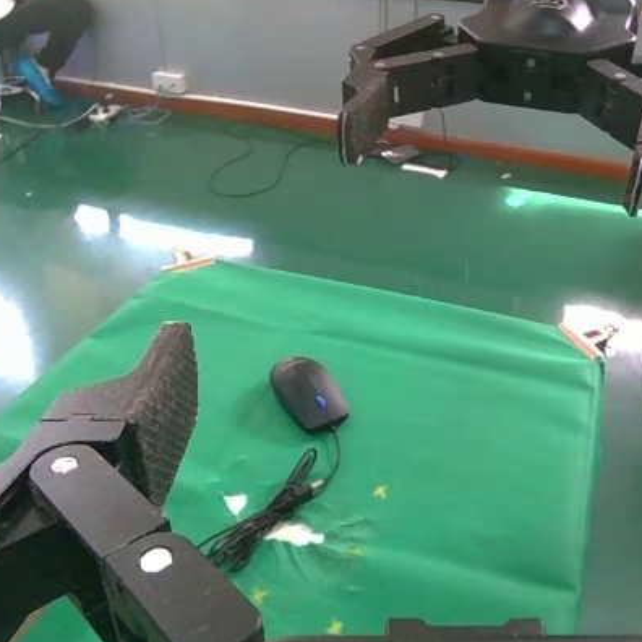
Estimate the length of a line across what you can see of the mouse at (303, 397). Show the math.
True span ≈ 6.0 cm
Endpoints: (284, 410), (333, 378)
Span in pixels = √((333 - 284)² + (410 - 378)²) = 59 px
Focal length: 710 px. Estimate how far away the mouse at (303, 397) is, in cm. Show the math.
Distance = focal length · true span / span in pixels = 710 · 6.0 / 59 = 72.2 cm
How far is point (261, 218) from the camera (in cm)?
272.3
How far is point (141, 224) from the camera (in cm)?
265.2
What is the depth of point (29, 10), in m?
3.534
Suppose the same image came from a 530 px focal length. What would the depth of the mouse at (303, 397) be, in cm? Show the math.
Distance = focal length · true span / span in pixels = 530 · 6.0 / 59 = 53.9 cm
